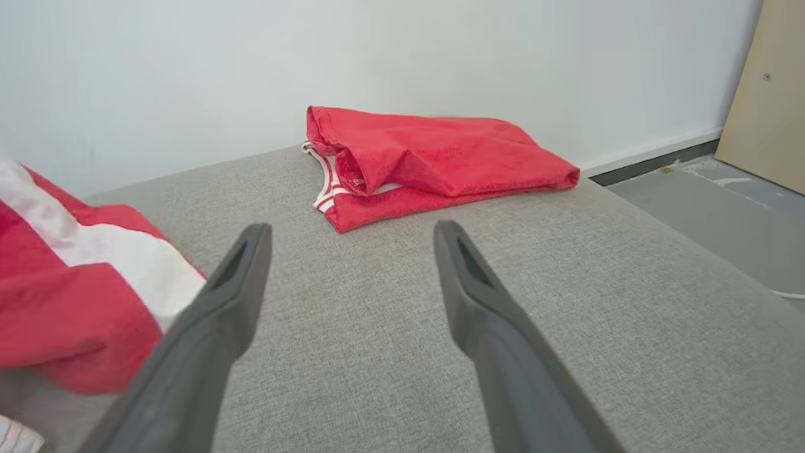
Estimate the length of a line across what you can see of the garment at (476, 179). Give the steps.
Physical size ≈ 22.1 cm
Endpoints: (322, 169), (574, 186)
Size in the image = √((574 − 322)² + (186 − 169)²) = 253 px
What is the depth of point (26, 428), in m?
0.187
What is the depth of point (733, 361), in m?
0.197
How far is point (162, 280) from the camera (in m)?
0.231
